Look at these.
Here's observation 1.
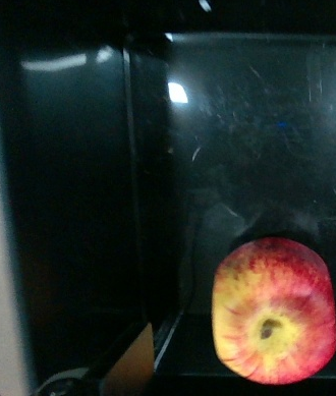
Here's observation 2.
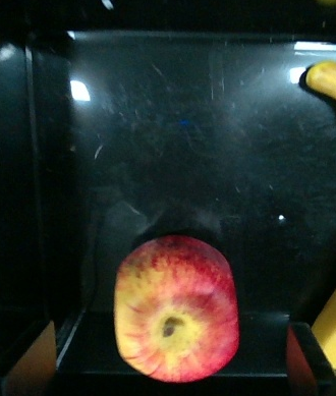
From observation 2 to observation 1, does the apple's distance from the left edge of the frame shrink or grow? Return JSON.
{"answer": "grow"}
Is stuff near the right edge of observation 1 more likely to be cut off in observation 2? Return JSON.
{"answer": "no"}
